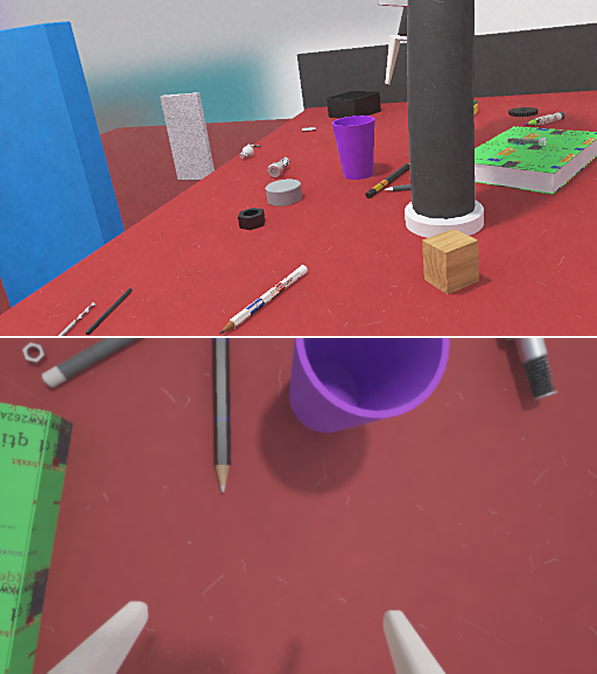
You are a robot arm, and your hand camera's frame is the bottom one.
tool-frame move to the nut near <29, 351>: Left by 6 inches, then up by 4 inches, then forward by 5 inches.
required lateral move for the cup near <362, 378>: Right.
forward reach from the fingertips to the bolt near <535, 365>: 6 inches.
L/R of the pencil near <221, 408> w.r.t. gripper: Left.
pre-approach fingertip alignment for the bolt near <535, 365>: Right by 6 inches, then up by 3 inches.
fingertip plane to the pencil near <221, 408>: 5 inches.
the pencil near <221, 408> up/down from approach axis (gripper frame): Up by 2 inches.
